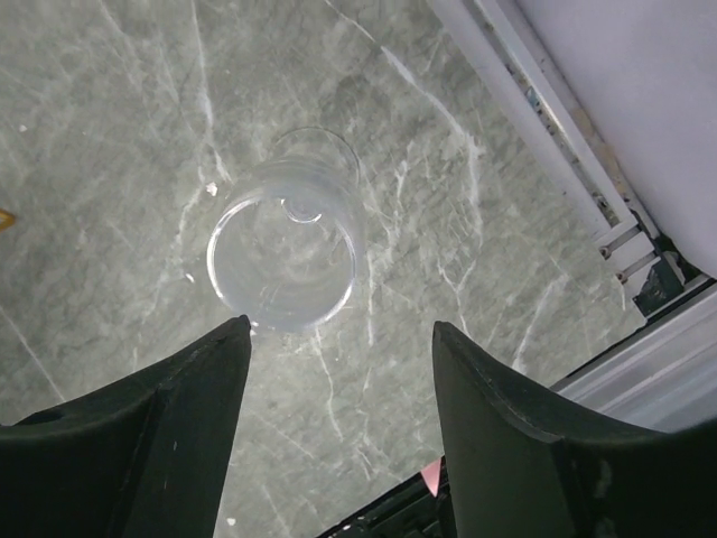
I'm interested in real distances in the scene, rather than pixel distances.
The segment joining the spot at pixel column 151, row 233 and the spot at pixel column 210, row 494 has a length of 29.5 cm.
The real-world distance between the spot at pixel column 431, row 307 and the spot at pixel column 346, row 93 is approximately 17.9 cm.
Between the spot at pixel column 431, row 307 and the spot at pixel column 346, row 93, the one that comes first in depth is the spot at pixel column 346, row 93.
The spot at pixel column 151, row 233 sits 36.7 cm from the camera.
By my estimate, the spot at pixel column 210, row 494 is 11.1 cm from the camera.
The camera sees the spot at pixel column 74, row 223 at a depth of 36.2 cm.
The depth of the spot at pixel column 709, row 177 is 28.9 cm.
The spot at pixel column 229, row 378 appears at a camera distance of 12.4 cm.
